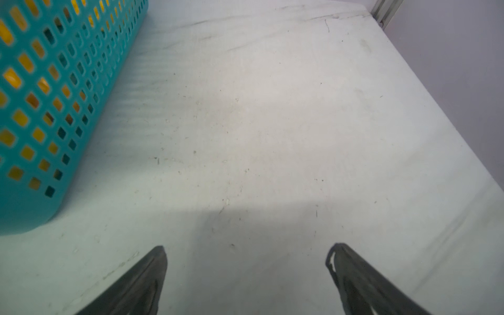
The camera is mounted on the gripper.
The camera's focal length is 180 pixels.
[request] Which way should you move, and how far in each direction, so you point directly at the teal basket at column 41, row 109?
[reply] I'd say 11.7 cm to the left and 6.5 cm up.
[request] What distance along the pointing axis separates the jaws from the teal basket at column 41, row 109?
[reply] Around 3.5 cm forward.
